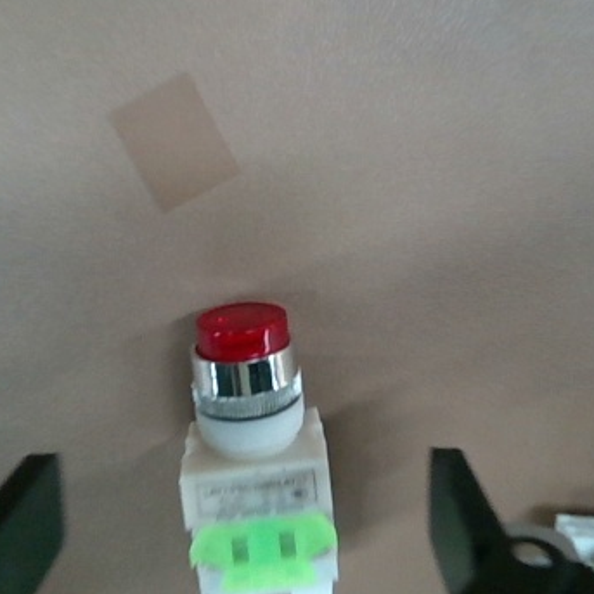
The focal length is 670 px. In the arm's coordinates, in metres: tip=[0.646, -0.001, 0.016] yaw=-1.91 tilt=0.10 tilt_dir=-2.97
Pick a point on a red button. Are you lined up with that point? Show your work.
Red button: at (250, 461)
Going straight down, the gripper lands at: (249, 470)
Error right in the image ~ 0.000 m
Error up in the image ~ 0.003 m
Image right, in the arm's axes = (cos(yaw), sin(yaw)) = (cos(-1.91), sin(-1.91)) = (-0.333, -0.943)
Image up, in the arm's axes = (-sin(yaw), cos(yaw)) = (0.943, -0.333)
Move = error right * image right + error up * image up = 0.000 * (-0.333, -0.943) + 0.003 * (0.943, -0.333) = (0.003, -0.001) m
Target = tip + move = (0.646, -0.001) + (0.003, -0.001) = (0.649, -0.002) m
Distance to move = sqrt(0.003**2 + (-0.001)**2) = 0.003 m
Lined up (within 0.02 m)? 0.003 < 0.02, so yes
